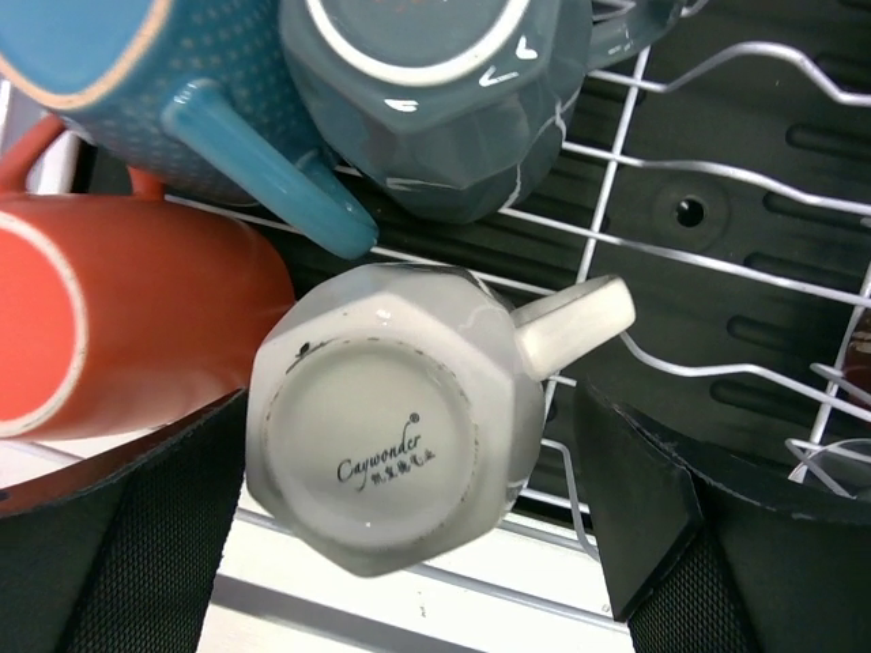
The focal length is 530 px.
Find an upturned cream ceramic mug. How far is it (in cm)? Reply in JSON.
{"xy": [388, 457], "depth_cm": 11.5}
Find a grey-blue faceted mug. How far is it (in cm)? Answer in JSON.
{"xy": [436, 95], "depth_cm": 10.5}
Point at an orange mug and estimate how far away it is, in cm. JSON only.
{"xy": [124, 327], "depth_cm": 13.7}
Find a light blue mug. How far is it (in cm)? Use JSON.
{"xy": [95, 55], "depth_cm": 11.8}
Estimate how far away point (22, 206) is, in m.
0.130
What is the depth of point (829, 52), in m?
0.228
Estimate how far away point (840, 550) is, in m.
0.050
